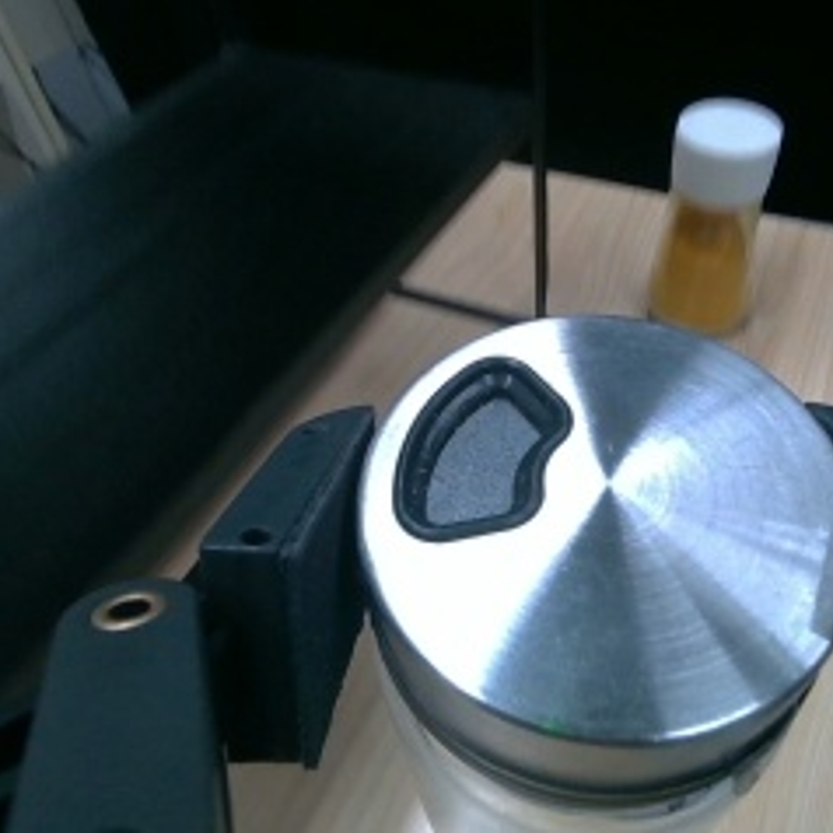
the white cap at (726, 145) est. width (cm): 7
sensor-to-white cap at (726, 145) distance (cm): 51
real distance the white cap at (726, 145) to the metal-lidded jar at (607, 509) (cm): 49
